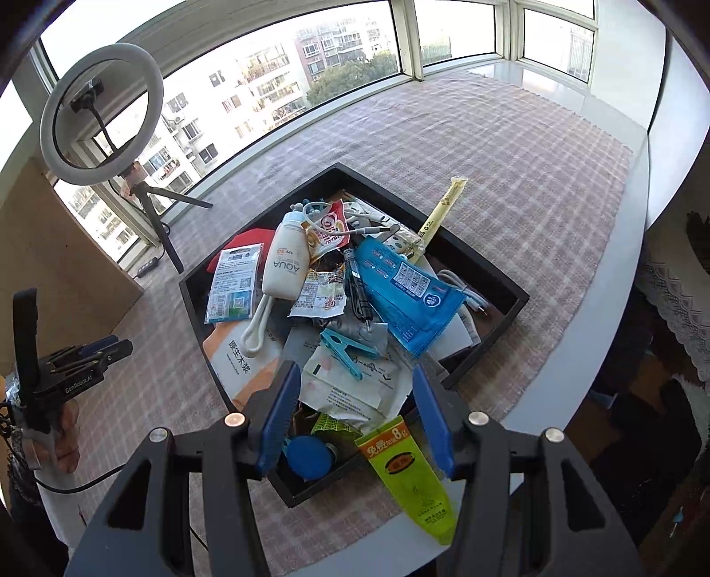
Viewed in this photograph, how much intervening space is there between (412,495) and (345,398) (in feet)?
0.37

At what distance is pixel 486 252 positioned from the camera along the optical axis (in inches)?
12.98

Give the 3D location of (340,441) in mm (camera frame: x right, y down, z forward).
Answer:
(-15, 144, 245)

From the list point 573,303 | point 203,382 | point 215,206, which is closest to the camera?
point 573,303

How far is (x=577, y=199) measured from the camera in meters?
0.34

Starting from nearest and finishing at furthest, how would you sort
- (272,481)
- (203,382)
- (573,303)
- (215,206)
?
(272,481) < (573,303) < (203,382) < (215,206)

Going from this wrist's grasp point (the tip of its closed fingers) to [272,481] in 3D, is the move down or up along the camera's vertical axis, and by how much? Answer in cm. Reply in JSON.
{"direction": "down", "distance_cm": 14.0}

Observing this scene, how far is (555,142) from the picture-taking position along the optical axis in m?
0.42

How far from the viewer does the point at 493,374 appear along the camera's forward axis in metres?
0.26

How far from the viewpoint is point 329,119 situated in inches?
23.21

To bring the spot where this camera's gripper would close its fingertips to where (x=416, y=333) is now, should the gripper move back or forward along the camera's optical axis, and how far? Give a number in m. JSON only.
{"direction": "forward", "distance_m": 0.093}

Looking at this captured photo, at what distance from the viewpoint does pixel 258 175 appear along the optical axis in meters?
0.52

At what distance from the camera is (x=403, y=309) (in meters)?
0.23

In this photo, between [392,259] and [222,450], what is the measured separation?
0.729 ft

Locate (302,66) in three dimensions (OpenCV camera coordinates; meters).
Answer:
(-0.133, -0.571, 0.492)

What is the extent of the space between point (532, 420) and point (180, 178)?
77.9 centimetres

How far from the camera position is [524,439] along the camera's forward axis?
0.213ft

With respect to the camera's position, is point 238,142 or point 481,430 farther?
point 238,142

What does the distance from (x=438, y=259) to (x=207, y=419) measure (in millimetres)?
365

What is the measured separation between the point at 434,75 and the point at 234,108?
0.66 meters

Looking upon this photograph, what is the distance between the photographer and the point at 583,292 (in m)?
0.27

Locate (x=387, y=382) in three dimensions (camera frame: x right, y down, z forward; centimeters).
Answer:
(2.8, 7.7, 23.3)

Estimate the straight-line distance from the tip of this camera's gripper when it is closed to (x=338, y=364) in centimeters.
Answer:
10.9

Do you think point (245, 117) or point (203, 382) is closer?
point (203, 382)

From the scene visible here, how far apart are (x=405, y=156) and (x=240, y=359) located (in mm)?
433

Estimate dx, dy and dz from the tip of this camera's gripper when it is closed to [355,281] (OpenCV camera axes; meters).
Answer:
(-0.001, -0.050, 0.120)

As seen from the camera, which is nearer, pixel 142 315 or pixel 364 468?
pixel 364 468
